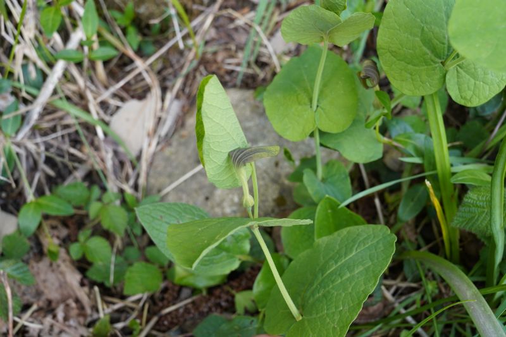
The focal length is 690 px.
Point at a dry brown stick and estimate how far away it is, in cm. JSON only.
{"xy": [49, 86], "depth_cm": 46.2}
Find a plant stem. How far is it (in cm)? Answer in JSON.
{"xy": [443, 168], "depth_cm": 35.5}
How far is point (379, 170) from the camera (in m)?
0.424
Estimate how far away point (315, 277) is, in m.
0.325
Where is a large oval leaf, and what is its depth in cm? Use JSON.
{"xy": [212, 235], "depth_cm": 27.6}
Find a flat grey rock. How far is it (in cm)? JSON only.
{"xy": [233, 197], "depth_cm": 44.1}
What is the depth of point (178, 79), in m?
0.495
